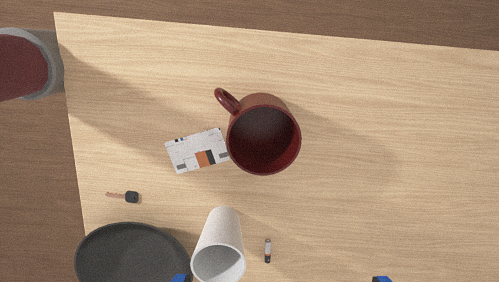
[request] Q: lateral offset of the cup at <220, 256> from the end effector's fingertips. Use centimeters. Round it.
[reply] 6 cm left.
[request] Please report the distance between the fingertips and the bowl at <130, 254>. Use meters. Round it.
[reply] 0.43 m, roughly.
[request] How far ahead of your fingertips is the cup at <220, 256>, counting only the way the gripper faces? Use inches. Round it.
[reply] Approx. 9 in.
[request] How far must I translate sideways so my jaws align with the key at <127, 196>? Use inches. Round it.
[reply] For the key at <127, 196>: 8 in left.
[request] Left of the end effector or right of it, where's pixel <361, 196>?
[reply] Right, that's it.
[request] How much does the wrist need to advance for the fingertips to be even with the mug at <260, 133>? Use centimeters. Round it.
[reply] That'd be 28 cm.
